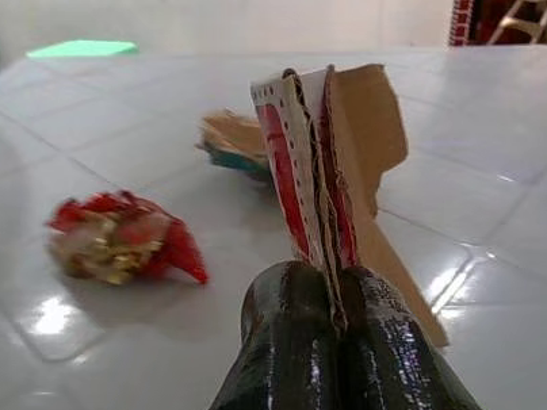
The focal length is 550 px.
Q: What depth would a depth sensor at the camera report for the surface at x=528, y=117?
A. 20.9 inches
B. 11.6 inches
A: A
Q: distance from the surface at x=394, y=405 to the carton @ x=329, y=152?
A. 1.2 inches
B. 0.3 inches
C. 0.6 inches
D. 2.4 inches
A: D
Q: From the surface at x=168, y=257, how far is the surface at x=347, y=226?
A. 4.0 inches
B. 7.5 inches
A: B
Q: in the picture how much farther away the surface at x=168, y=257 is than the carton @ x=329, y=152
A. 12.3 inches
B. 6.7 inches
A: B
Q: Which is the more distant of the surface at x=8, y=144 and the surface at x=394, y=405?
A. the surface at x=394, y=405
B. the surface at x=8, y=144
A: B
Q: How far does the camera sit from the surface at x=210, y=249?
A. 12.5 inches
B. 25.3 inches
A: A
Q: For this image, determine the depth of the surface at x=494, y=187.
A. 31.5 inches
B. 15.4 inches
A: B
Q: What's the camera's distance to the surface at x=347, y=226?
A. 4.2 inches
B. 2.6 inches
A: A
